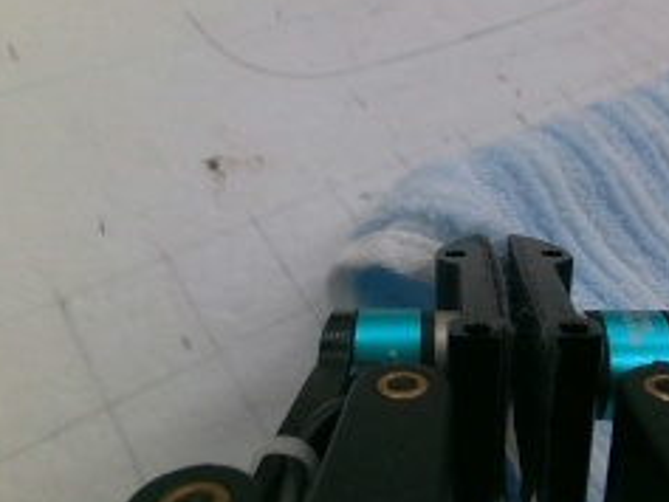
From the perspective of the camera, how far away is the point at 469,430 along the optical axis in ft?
0.25

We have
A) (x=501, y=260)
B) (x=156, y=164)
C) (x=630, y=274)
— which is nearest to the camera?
(x=501, y=260)

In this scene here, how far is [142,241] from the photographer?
0.13m

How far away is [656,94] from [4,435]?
18.0cm

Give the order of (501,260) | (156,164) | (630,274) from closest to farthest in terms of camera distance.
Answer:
(501,260), (630,274), (156,164)

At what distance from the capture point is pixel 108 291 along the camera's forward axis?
12.6cm

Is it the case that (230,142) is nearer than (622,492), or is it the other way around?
(622,492)

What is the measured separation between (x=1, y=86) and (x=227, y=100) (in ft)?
0.16

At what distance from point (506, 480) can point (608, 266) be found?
0.210ft

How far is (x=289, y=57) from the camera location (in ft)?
0.56

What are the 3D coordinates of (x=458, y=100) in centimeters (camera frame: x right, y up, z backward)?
(3.4, 4.2, -16.7)

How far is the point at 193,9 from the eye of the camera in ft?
0.58

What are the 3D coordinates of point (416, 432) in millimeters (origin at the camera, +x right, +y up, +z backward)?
(8, -18, -61)

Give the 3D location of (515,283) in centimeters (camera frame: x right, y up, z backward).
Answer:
(2.8, -0.5, -9.2)

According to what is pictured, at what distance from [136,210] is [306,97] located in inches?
2.04

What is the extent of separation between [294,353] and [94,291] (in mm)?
40

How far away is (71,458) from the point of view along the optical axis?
10.8 cm

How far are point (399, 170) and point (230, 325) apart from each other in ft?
0.18

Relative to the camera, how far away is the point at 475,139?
0.519ft

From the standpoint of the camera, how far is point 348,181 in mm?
147

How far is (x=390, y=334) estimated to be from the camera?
8.1cm

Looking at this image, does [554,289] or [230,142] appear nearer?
[554,289]

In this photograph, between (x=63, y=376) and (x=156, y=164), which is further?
(x=156, y=164)
